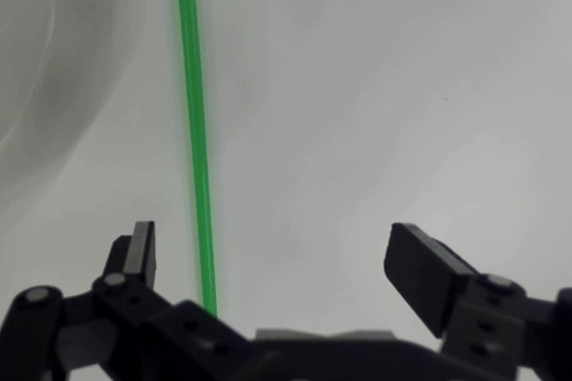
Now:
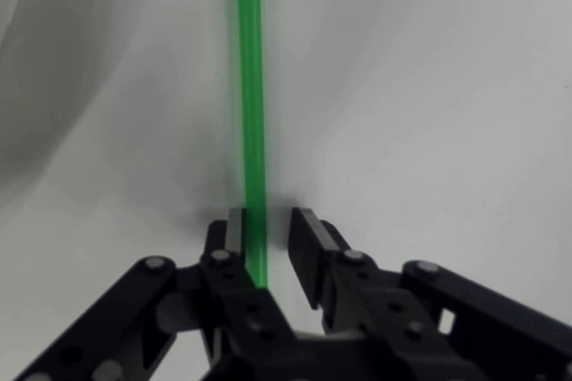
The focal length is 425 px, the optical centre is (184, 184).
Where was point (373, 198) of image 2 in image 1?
[307, 180]
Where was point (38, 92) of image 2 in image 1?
[65, 103]
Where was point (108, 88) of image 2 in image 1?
[112, 100]
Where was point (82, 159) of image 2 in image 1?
[95, 150]
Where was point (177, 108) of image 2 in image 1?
[161, 114]
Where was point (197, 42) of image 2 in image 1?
[173, 68]
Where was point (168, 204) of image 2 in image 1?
[156, 182]
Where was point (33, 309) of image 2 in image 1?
[61, 257]
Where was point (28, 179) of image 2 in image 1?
[58, 163]
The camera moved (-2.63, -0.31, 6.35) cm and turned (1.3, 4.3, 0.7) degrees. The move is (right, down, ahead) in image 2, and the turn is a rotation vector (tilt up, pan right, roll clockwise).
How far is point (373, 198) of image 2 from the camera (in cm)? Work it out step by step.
In image 1: (307, 180)
Lens distortion: small
Without the rotation = (307, 180) rotated by (-1.3, -4.3, -0.7) degrees = (273, 188)
Disparity in x = 273 - 373 = -100 px
Pixels from centre = 273 - 184 = 89 px
Depth = (focal length * move right - pixels from centre * move ahead) / disparity = (425 * (-2.63) - 89 * 6.35) / (-100) = (-1117.75 - 565.15) / (-100) = -1682.9 / (-100) = 16.8 cm
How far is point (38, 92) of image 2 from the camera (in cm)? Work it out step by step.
In image 1: (65, 103)
Lens distortion: small
Without the rotation = (65, 103) rotated by (-1.3, -4.3, -0.7) degrees = (29, 113)
Disparity in y = 113 - 92 = 21 px
Pixels from centre = 113 - 184 = -71 px
Depth = (focal length * move down - pixels from centre * move ahead) / disparity = (425 * (-0.31) - (-71) * 6.35) / 21 = (-131.75 - (-450.85)) / 21 = 319.1 / 21 = 15.2 cm
